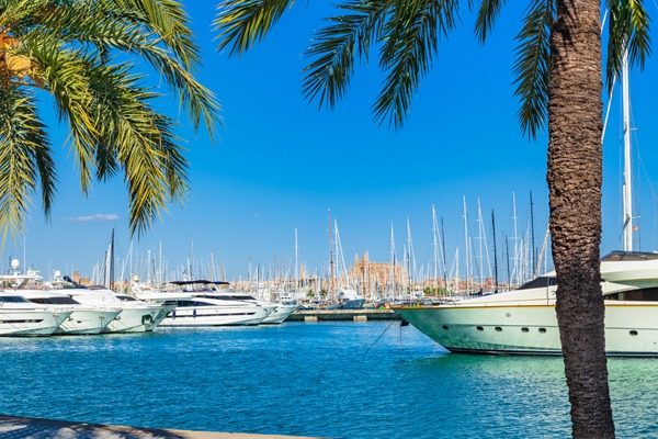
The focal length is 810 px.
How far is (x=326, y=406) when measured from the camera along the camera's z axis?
886 inches

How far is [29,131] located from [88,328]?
48548 mm

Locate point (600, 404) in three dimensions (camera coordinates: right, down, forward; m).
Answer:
(1.84, 1.25, 5.51)

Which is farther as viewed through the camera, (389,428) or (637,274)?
(637,274)

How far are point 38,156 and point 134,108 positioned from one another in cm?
347

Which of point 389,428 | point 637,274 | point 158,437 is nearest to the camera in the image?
point 158,437

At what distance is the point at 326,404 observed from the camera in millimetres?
22969

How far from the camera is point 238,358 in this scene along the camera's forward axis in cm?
3994

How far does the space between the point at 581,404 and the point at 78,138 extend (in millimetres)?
5511

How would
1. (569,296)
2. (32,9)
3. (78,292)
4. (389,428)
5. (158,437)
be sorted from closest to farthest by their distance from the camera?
(569,296) → (32,9) → (158,437) → (389,428) → (78,292)

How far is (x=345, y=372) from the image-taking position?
106 ft

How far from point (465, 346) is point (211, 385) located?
10.8 meters

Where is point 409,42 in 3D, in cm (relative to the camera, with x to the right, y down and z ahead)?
(96, -212, 971)

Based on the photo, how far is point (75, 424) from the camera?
436 inches

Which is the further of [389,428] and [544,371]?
[544,371]

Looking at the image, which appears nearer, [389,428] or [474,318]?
[389,428]

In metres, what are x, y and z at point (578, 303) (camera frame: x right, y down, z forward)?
(1.72, 0.58, 5.60)

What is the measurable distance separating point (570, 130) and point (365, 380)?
2437cm

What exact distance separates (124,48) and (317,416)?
44.9 ft

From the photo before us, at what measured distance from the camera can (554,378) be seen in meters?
27.0

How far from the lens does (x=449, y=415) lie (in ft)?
68.5

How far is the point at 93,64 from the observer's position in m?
8.80

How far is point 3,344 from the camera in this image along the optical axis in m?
49.0
